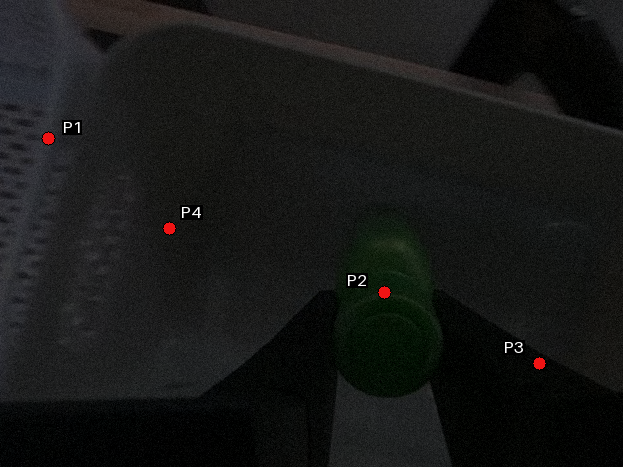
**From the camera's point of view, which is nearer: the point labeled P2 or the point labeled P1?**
The point labeled P2

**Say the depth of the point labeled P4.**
0.178 m

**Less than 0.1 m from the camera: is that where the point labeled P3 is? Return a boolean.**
True

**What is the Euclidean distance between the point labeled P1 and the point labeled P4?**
0.076 m

